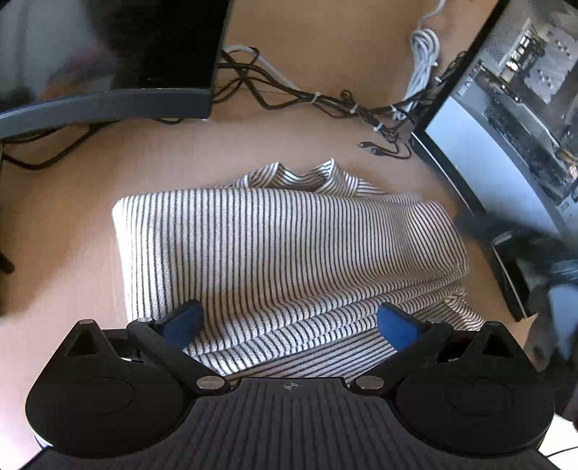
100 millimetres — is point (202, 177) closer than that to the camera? No.
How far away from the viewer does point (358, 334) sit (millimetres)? Approximately 165 millimetres.
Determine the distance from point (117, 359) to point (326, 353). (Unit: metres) Approximately 0.122 metres.
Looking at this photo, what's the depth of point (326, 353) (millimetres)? Approximately 153 millimetres.
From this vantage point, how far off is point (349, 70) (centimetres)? Approximately 33.4 centimetres.
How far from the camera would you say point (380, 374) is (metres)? Approximately 0.064 metres.
